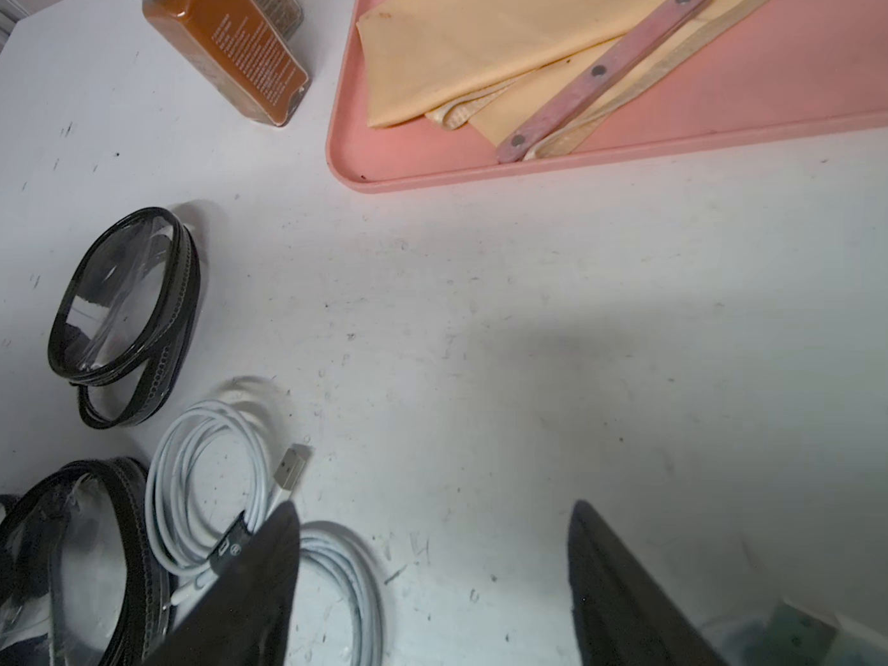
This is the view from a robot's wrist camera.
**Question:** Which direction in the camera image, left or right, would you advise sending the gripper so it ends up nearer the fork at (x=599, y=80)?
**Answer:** right

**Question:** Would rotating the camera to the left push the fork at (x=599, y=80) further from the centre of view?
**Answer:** yes

